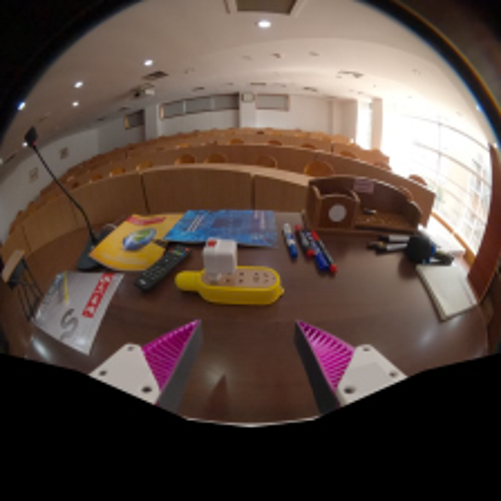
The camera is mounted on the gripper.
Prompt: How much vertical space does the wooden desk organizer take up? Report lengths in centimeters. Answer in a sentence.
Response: In this pose, the height of the wooden desk organizer is 12.8 centimetres.

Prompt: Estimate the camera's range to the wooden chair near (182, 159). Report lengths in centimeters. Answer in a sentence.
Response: The estimated depth of the wooden chair near (182, 159) from the camera is 278.6 centimetres.

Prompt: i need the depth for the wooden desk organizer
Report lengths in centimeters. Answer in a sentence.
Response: The wooden desk organizer is at a depth of 45.7 centimetres.

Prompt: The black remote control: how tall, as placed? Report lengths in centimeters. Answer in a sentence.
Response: As it sits, the black remote control is 2.3 centimetres tall.

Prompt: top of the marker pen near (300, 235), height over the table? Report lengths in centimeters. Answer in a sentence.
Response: Measured up from the table, the highest point of the marker pen near (300, 235) is at 2.0 centimetres.

